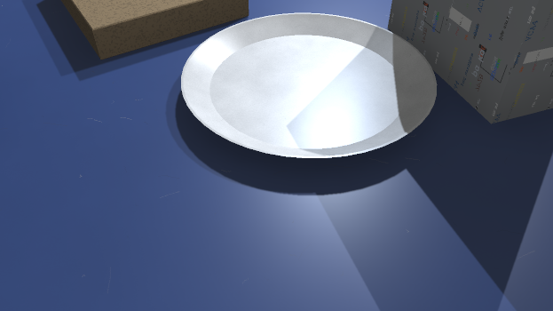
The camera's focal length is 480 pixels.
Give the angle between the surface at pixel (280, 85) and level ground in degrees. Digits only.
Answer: 0
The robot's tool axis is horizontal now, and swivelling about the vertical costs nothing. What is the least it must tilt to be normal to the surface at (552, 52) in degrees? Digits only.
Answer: 0
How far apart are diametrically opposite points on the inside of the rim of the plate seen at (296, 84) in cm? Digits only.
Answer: 17.1
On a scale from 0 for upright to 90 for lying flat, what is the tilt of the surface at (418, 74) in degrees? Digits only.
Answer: 60
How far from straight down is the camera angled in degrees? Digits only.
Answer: 46
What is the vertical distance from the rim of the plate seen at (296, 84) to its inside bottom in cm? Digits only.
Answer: 1.0
